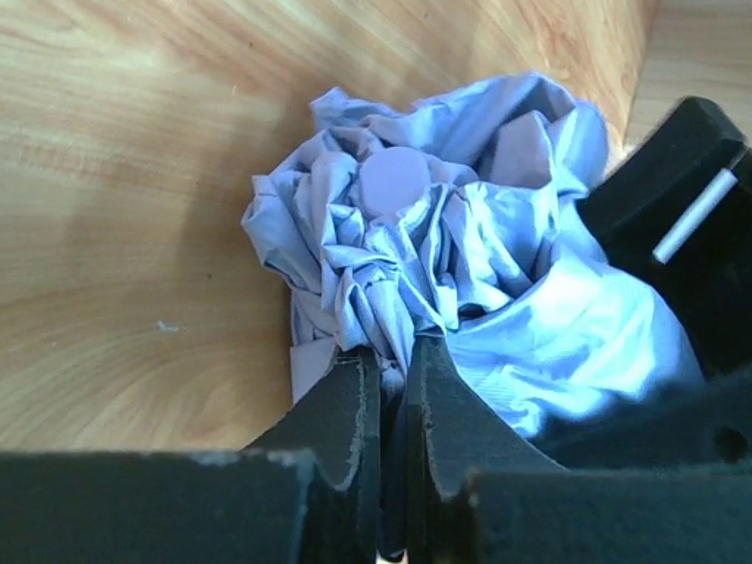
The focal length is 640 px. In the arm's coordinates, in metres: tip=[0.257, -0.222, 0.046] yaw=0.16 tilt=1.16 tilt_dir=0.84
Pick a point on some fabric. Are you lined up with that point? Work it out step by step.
Fabric: at (417, 231)
Where the gripper would land, going straight down: (253, 297)
Error right in the picture ≈ -0.004 m
Error up in the picture ≈ 0.026 m
Picture right, in the arm's axes = (cos(yaw), sin(yaw)) = (cos(0.16), sin(0.16)) = (0.987, 0.159)
Picture up, in the arm's axes = (-sin(yaw), cos(yaw)) = (-0.159, 0.987)
Move = error right · picture right + error up · picture up = -0.004 · (0.987, 0.159) + 0.026 · (-0.159, 0.987) = (-0.008, 0.025) m
Target = tip + move = (0.257, -0.222) + (-0.008, 0.025) = (0.249, -0.197) m
Distance to move = √((-0.008)² + 0.025²) = 0.026 m
Lined up (within 0.02 m)? 0.026 ≥ 0.02, so no
